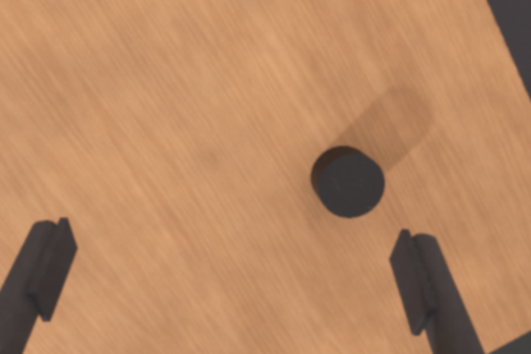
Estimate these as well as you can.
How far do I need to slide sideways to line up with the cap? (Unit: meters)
Relative to the jaws, the side-to-side position of the cap is 0.055 m right.
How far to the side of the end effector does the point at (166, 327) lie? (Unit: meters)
The left-right offset of the point at (166, 327) with respect to the end effector is 0.039 m left.
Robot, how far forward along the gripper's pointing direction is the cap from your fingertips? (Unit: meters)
The forward offset of the cap from the gripper's fingertips along the approach axis is 0.071 m.
